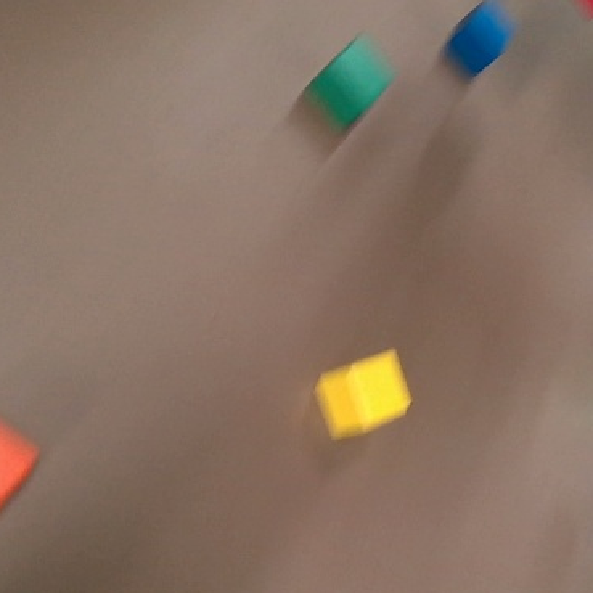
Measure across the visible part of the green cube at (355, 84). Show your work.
Actual size ≈ 5.1 cm
Edges: (332, 61), (374, 103)
Size in pixels = sqrt((374 - 332)^2 + (103 - 61)^2) = 59 px
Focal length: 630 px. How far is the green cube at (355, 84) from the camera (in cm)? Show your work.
Distance from the camera = focal length * actual size / size in pixels = 630 * 5.1 / 59 = 54.5 cm
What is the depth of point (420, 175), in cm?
66.2
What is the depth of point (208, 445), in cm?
46.1
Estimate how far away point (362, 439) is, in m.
0.55
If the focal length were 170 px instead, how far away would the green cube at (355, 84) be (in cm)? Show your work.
Distance from the camera = focal length * actual size / size in pixels = 170 * 5.1 / 59 = 14.7 cm
